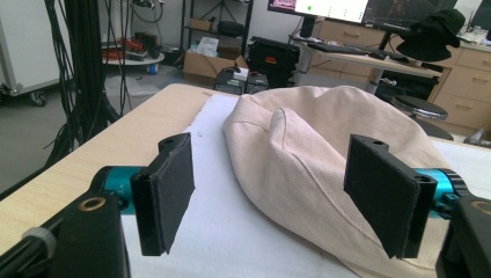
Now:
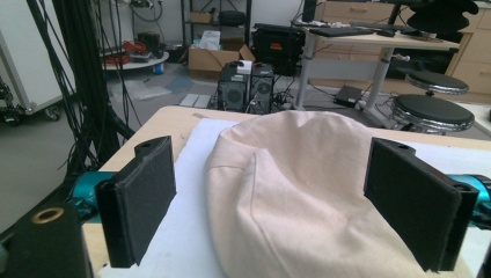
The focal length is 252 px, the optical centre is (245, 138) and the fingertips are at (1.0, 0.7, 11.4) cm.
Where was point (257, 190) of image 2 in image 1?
[288, 130]
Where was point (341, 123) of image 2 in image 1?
[357, 93]
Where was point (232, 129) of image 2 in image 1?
[250, 96]
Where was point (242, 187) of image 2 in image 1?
[274, 126]
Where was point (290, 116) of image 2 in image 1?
[305, 90]
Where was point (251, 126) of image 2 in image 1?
[269, 96]
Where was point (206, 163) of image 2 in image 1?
[226, 122]
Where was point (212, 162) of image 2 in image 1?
[234, 118]
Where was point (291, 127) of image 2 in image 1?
[307, 99]
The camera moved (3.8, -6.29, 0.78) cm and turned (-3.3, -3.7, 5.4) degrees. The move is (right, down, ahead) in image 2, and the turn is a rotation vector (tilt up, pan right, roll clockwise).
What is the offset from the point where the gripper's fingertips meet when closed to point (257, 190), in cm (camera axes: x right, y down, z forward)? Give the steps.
Same point in image 1: (288, 130)
Lens distortion: small
With the camera's turn undone = (288, 130) rotated by (3.3, 3.7, -5.4) degrees = (303, 110)
Parallax in y = 110 - 190 = -80 px
Pixels from centre = 110 - 138 = -28 px
Depth = (focal length × move down - pixels from centre × move ahead) / parallax = (252 × (-6.29) - (-28) × 0.78) / (-80) = (-1585.08 - (-21.84)) / (-80) = -1563.24 / (-80) = 19.5 cm
Right of the camera = (x - centre x) × depth / focal length = (257 - 245) × 19.5 / 252 = 0.9 cm
Down from the camera = (y - centre y) × depth / focal length = (190 - 138) × 19.5 / 252 = 4.0 cm
From the fingertips = (right, down, depth) - fingertips = (0.9, 4.0, 19.5) - (1.0, 0.7, 11.4) = (-0.1, 3.3, 8.1) cm
Would the fingertips close on that exact spot? no
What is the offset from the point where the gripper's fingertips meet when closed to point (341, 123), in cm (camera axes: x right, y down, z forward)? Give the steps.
Same point in image 1: (357, 93)
Lens distortion: small
With the camera's turn undone = (357, 93) rotated by (3.3, 3.7, -5.4) degrees = (373, 65)
Parallax in y = 65 - 123 = -58 px
Pixels from centre = 65 - 138 = -73 px
Depth = (focal length × move down - pixels from centre × move ahead) / parallax = (252 × (-6.29) - (-73) × 0.78) / (-58) = (-1585.08 - (-56.94)) / (-58) = -1528.14 / (-58) = 26.3 cm
Right of the camera = (x - centre x) × depth / focal length = (341 - 245) × 26.3 / 252 = 10.0 cm
Down from the camera = (y - centre y) × depth / focal length = (123 - 138) × 26.3 / 252 = -1.6 cm
From the fingertips = (right, down, depth) - fingertips = (10.0, -1.6, 26.3) - (1.0, 0.7, 11.4) = (9.0, -2.3, 14.9) cm
Would the fingertips close on that exact spot? no
